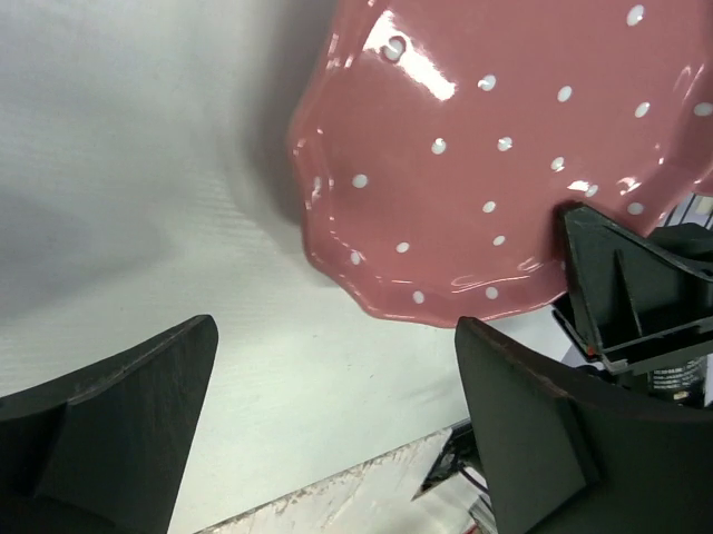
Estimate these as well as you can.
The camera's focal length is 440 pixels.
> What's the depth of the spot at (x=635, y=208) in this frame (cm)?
Estimated at 22.3 centimeters.
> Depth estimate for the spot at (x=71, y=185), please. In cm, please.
Close to 13.2 centimeters.
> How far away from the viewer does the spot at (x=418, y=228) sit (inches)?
I'd say 8.0 inches.
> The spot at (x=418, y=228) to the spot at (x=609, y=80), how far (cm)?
Just about 10.5 centimeters.
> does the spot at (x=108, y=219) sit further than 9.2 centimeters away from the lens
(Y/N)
Y
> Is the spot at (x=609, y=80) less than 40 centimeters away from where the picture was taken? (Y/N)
Y
